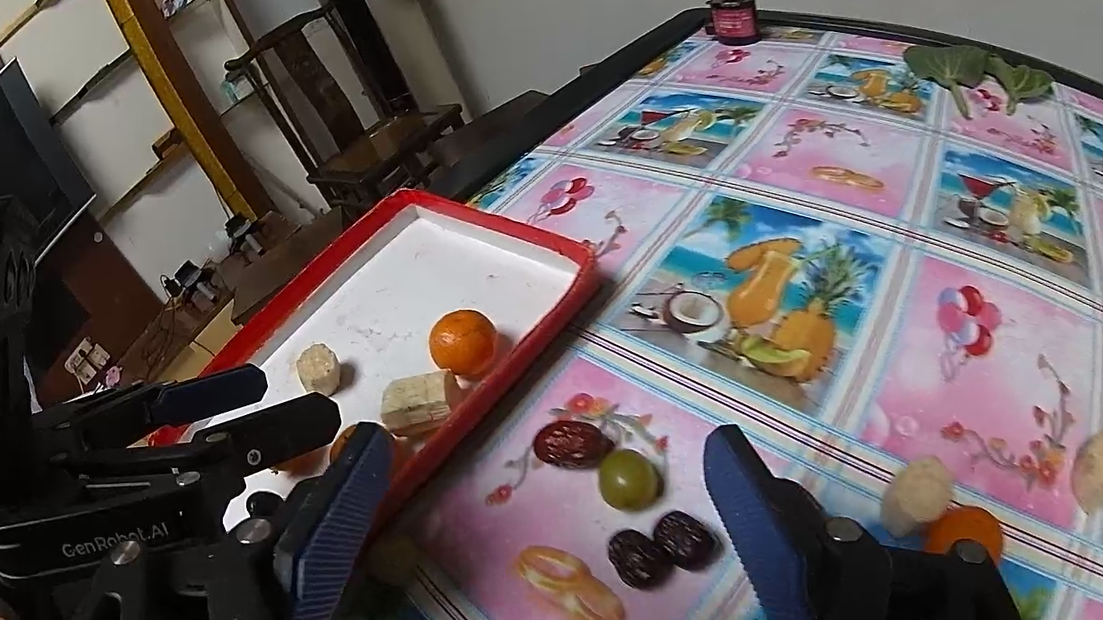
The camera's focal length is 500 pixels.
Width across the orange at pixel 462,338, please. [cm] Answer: 3.6
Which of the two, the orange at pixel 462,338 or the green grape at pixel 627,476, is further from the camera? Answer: orange
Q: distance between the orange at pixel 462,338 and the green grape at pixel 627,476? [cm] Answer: 11.2
